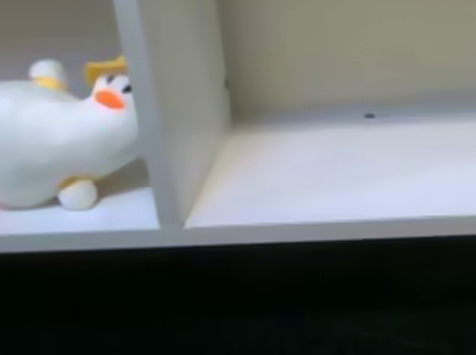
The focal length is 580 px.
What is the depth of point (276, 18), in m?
0.442
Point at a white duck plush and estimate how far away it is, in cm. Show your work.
Pixel: (48, 140)
Opposite edges: (9, 81), (15, 207)
Size in the image = sqrt((15 - 9)^2 + (207 - 81)^2) = 126 px
Actual size: about 7.4 cm
Depth = focal length * actual size / size in the image = 580 * 7.4 / 126 = 34.1 cm
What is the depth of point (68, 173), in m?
0.337
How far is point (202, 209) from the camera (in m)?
0.336
